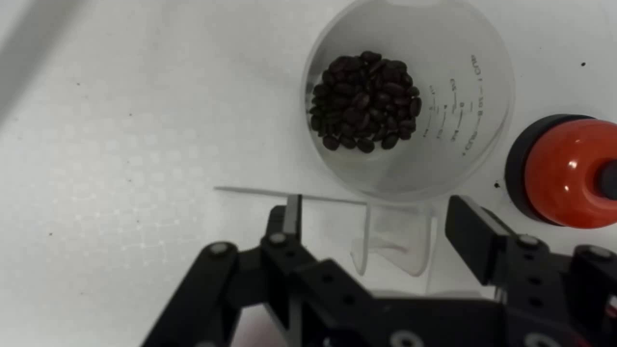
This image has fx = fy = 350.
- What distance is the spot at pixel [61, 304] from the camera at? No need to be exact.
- Maybe 0.23m.
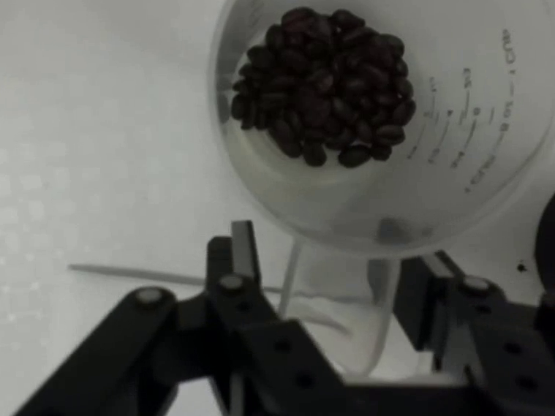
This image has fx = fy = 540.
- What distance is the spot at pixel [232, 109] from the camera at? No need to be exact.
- Maybe 0.20m.
